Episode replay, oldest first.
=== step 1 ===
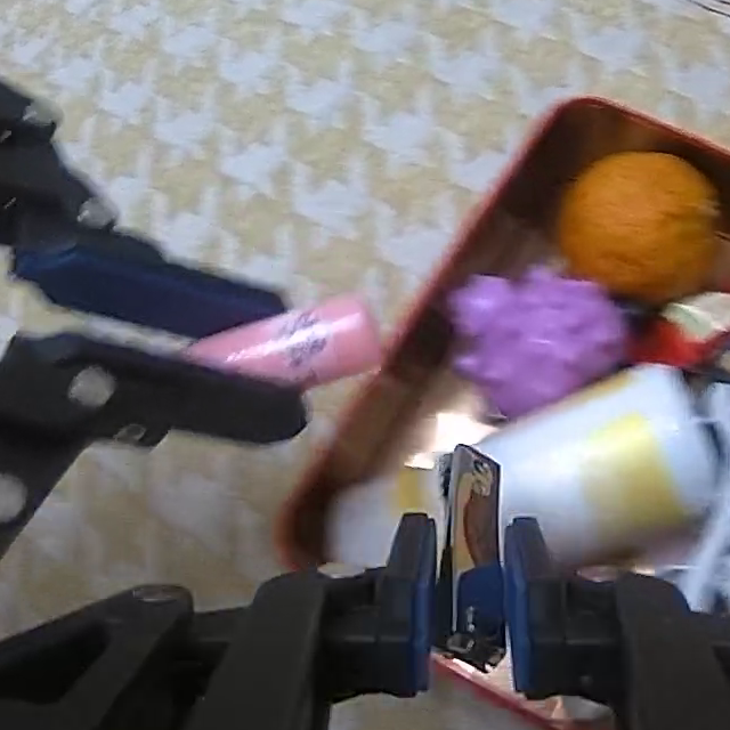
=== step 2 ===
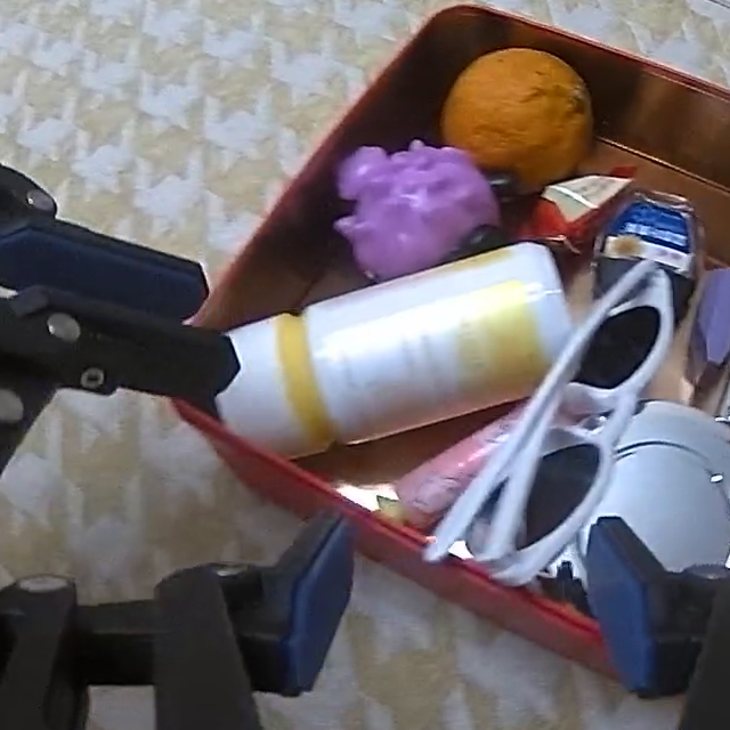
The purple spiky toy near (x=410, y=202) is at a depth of 27.3 centimetres.
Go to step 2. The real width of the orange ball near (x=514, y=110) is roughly 5.4 centimetres.
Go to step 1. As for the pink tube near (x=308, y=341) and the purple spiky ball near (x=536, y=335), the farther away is the purple spiky ball.
